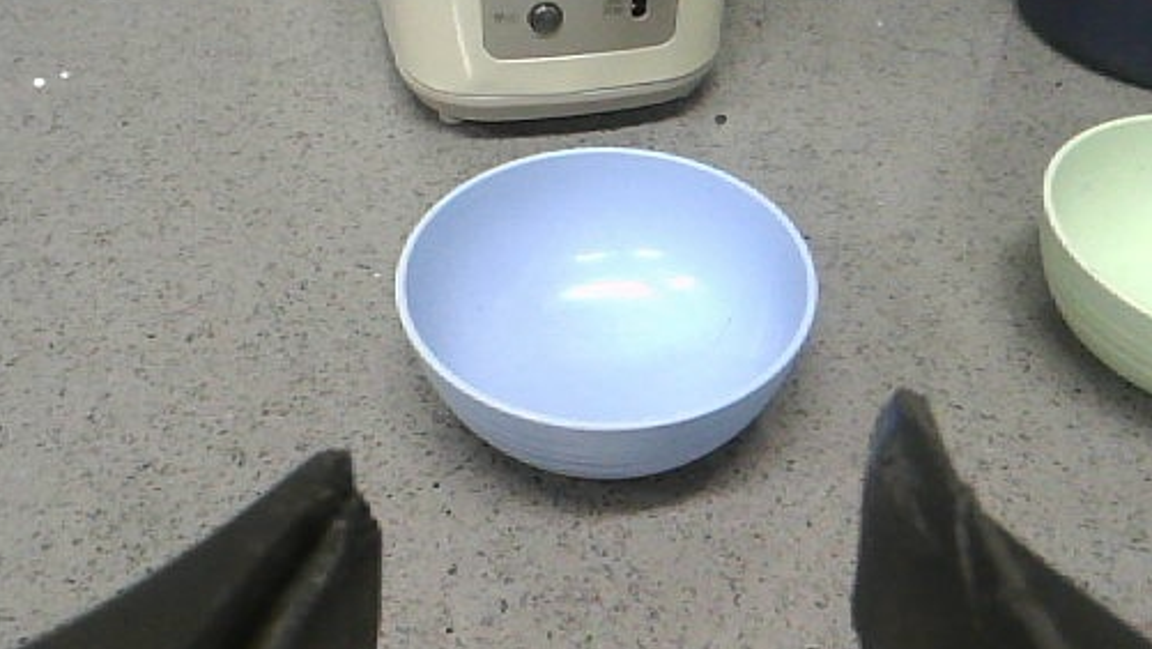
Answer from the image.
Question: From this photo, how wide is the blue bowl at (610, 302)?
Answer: 0.126 m

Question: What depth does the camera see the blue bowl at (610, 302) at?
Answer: 0.410 m

